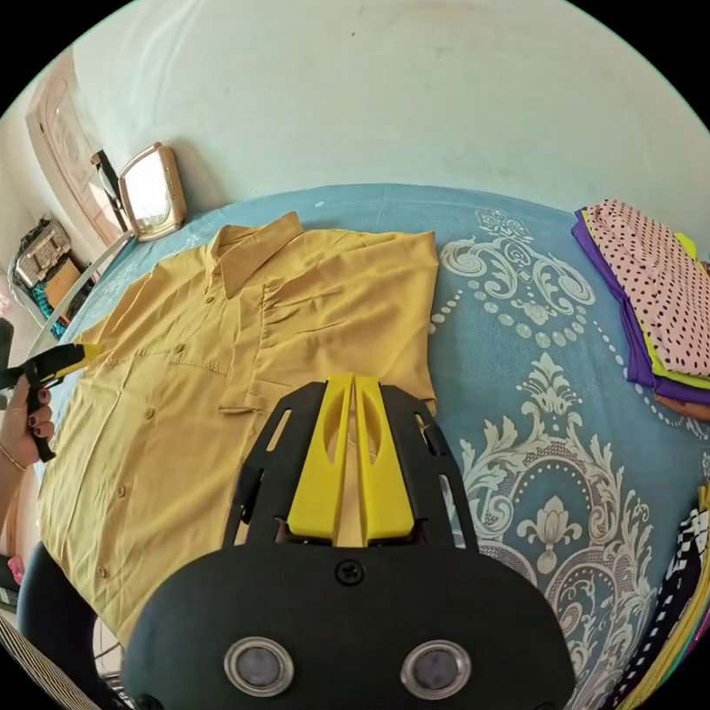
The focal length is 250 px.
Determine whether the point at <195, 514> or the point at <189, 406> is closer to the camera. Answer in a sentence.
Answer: The point at <195, 514> is nearer the lens.
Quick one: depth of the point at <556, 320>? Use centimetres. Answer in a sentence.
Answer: That's 22.7 cm.
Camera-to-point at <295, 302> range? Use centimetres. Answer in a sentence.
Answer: The depth is 29.6 cm.
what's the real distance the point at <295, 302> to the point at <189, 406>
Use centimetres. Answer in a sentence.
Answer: My estimate is 17.4 cm.
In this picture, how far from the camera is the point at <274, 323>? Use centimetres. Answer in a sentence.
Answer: The camera is 28.1 cm from the point at <274, 323>.
